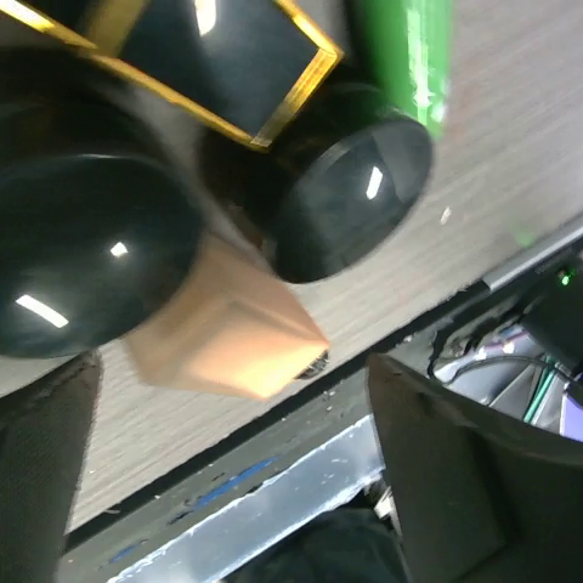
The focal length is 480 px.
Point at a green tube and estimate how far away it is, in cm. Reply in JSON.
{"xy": [400, 35], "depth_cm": 9.5}
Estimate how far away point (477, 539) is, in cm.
8.0
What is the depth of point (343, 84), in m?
0.10
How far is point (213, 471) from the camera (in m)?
0.31
